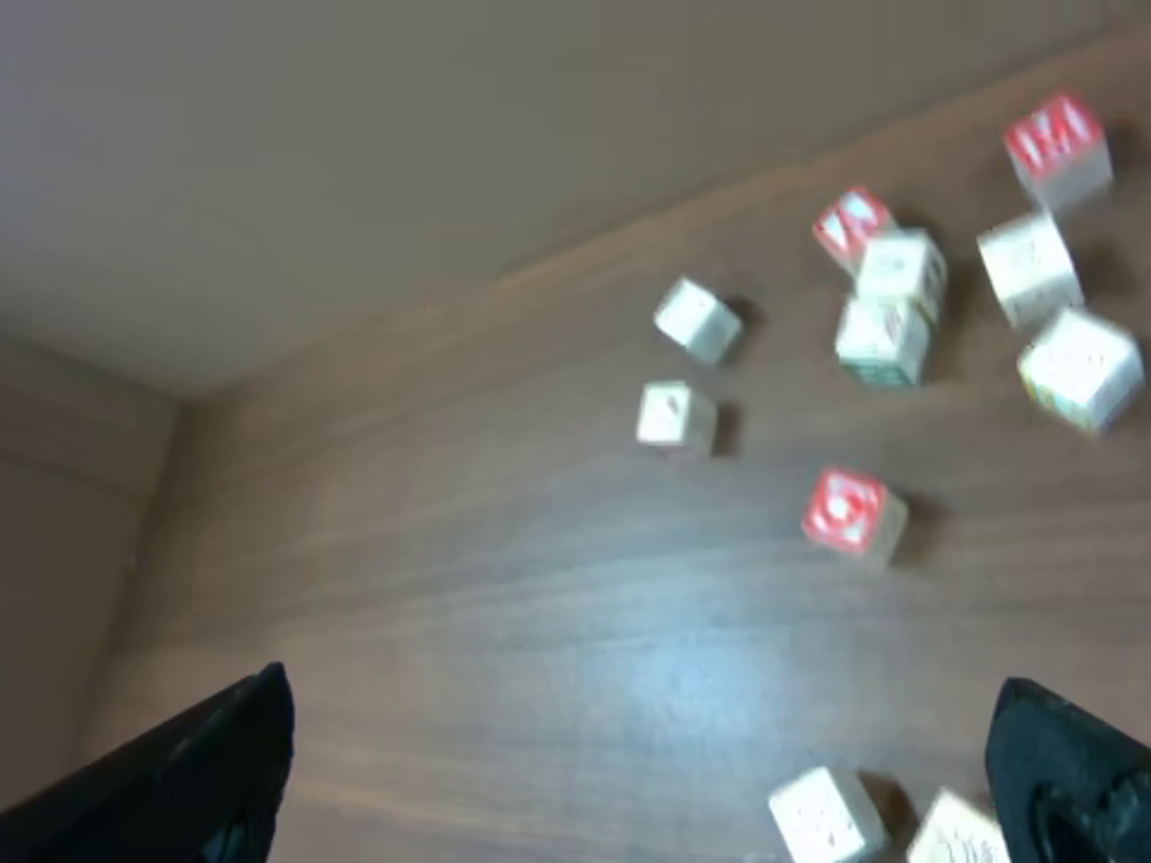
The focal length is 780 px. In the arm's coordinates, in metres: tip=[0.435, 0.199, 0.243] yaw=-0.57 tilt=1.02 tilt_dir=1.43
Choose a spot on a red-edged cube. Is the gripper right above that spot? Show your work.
Red-edged cube: at (857, 514)
Spot straight below the gripper: (1032, 778)
Offset right in the picture ≈ -0.043 m
Offset up in the picture ≈ 0.102 m
Picture right, in the arm's axes = (cos(yaw), sin(yaw)) = (cos(-0.57), sin(-0.57)) = (0.842, -0.540)
Picture up, in the arm's axes = (-sin(yaw), cos(yaw)) = (0.540, 0.842)
Move = offset right * picture right + offset up * picture up = -0.043 * (0.842, -0.540) + 0.102 * (0.540, 0.842) = (0.019, 0.109) m
Target = tip + move = (0.435, 0.199) + (0.019, 0.109) = (0.454, 0.308) m
Distance to move = sqrt(0.019^2 + 0.109^2) = 0.111 m
Lined up (within 0.02 m)? 0.111 >= 0.02, so no
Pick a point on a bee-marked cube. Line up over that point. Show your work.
Bee-marked cube: at (1082, 360)
Spot straight below the gripper: (1032, 778)
Offset right in the picture ≈ 0.053 m
Offset up in the picture ≈ 0.146 m
Picture right, in the arm's axes = (cos(yaw), sin(yaw)) = (cos(-0.57), sin(-0.57)) = (0.842, -0.540)
Picture up, in the arm's axes = (-sin(yaw), cos(yaw)) = (0.540, 0.842)
Move = offset right * picture right + offset up * picture up = 0.053 * (0.842, -0.540) + 0.146 * (0.540, 0.842) = (0.123, 0.094) m
Target = tip + move = (0.435, 0.199) + (0.123, 0.094) = (0.558, 0.293) m
Distance to move = sqrt(0.123^2 + 0.094^2) = 0.155 m
Lined up to begin with (within 0.02 m)? 0.155 >= 0.02, so no
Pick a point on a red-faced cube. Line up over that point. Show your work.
Red-faced cube: at (1061, 154)
Spot straight below the gripper: (1032, 778)
Offset right in the picture ≈ 0.066 m
Offset up in the picture ≈ 0.242 m
Picture right, in the arm's axes = (cos(yaw), sin(yaw)) = (cos(-0.57), sin(-0.57)) = (0.842, -0.540)
Picture up, in the arm's axes = (-sin(yaw), cos(yaw)) = (0.540, 0.842)
Move = offset right * picture right + offset up * picture up = 0.066 * (0.842, -0.540) + 0.242 * (0.540, 0.842) = (0.186, 0.168) m
Target = tip + move = (0.435, 0.199) + (0.186, 0.168) = (0.621, 0.367) m
Distance to move = sqrt(0.186^2 + 0.168^2) = 0.251 m
Lined up to begin with (within 0.02 m)? 0.251 >= 0.02, so no
